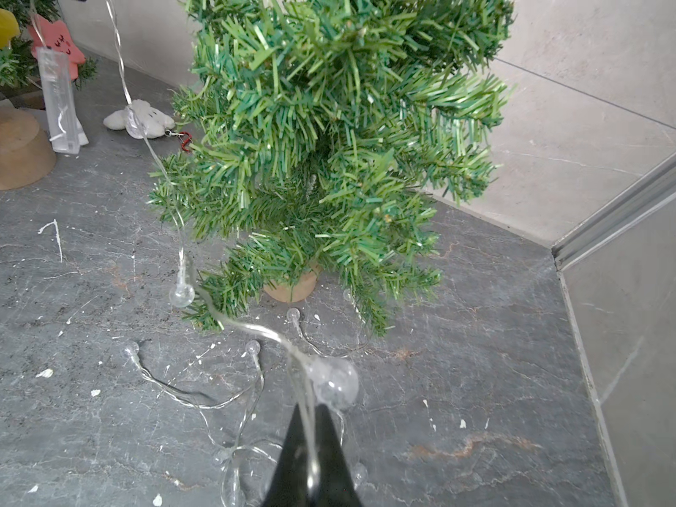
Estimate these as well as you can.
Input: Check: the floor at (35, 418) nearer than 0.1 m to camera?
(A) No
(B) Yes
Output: (A) No
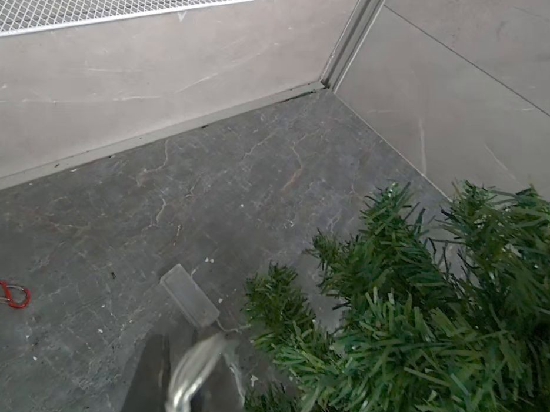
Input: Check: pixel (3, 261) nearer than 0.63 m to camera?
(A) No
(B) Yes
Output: (B) Yes
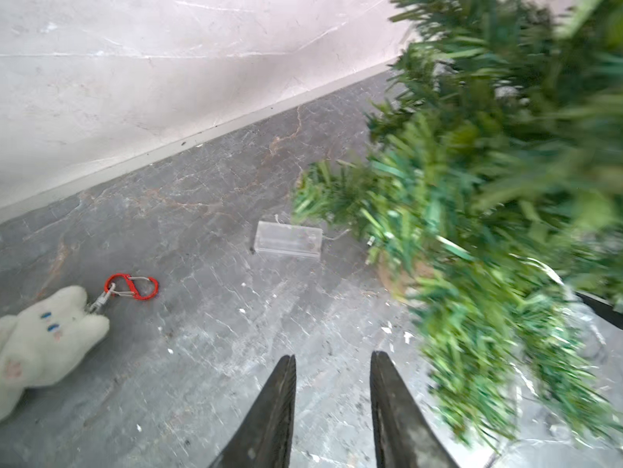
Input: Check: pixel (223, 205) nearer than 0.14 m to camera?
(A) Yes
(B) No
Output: (B) No
